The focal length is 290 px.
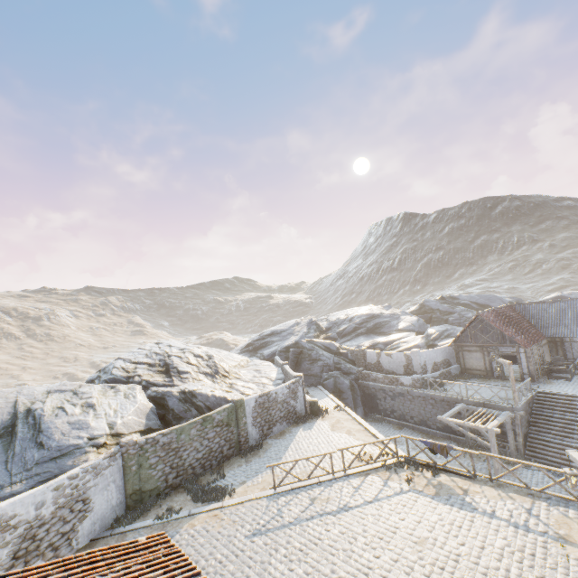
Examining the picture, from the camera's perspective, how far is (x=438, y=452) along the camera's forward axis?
13680 mm

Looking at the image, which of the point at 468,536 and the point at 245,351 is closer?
the point at 468,536

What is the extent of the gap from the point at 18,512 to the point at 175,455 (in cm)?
611

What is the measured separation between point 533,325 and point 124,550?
111ft

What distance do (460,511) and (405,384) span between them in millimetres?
15756

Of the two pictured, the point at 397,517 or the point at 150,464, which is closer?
the point at 397,517

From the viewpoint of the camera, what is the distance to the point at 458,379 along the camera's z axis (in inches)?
1039

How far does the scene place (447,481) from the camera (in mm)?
12727

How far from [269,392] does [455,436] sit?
1489cm

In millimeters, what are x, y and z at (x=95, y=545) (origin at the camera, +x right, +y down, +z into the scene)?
(-7808, 10320, 11648)

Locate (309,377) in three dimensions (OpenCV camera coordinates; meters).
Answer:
(2.20, 9.52, 31.25)

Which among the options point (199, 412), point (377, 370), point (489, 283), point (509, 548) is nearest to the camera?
point (509, 548)

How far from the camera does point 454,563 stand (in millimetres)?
8930

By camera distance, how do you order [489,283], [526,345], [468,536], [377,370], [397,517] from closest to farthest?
[468,536]
[397,517]
[526,345]
[377,370]
[489,283]

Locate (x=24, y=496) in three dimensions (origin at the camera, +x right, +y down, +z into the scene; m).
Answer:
(-9.53, 7.48, 10.43)

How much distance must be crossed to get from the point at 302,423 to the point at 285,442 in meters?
3.00

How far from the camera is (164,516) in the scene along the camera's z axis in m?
12.8

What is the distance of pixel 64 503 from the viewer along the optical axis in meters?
11.4

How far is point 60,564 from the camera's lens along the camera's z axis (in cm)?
586

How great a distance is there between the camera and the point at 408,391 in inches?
1007

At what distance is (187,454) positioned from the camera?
50.8 feet

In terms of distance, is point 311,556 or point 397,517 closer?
point 311,556

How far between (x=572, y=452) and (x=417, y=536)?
570 cm
